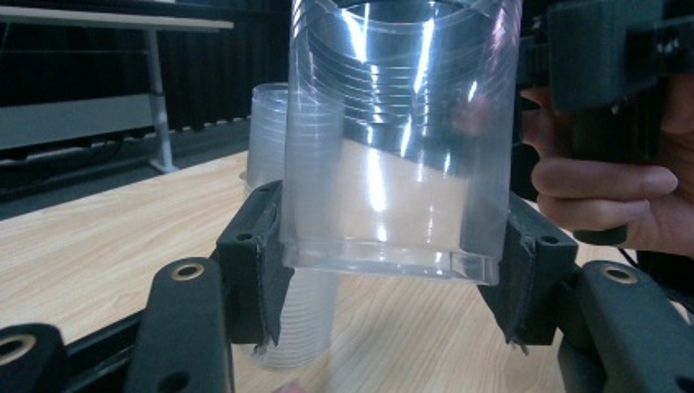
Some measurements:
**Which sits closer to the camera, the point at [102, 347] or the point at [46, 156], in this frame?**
The point at [102, 347]

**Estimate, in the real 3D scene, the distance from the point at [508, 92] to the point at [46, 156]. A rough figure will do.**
About 2304 mm

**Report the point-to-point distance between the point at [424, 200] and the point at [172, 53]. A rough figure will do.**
About 2409 mm

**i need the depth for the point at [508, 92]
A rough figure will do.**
About 77 mm

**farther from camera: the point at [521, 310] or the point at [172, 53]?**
The point at [172, 53]

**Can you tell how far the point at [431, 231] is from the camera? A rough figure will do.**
About 76 mm

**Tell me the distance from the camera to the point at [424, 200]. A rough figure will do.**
About 76 mm

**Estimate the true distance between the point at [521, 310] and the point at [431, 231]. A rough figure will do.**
About 27 mm

